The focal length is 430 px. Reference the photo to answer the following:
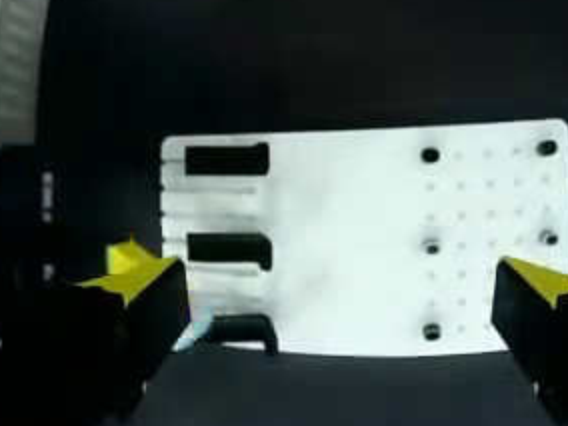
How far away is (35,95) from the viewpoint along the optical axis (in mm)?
368

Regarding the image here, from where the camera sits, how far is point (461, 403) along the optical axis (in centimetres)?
27.3

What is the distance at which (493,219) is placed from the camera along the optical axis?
256 millimetres

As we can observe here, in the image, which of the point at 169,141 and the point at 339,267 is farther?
the point at 169,141

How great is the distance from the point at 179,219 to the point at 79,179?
0.382ft

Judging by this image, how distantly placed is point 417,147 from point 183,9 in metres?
0.219

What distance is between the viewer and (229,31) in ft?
0.998

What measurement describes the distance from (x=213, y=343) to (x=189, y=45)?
9.25 inches

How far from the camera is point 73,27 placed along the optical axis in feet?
1.160

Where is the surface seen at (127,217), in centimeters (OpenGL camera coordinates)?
(-13.1, -0.8, -34.0)

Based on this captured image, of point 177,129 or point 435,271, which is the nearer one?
point 435,271

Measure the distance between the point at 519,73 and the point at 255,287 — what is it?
0.787 feet

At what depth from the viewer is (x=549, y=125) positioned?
0.239m

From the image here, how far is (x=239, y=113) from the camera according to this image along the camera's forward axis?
0.305 m

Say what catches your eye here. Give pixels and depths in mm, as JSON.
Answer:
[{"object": "board", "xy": [387, 231], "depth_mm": 276}]

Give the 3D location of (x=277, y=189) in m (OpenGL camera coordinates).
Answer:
(-0.005, 0.017, -0.295)

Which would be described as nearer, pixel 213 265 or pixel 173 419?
pixel 213 265

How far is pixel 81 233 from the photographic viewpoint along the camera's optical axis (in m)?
0.357
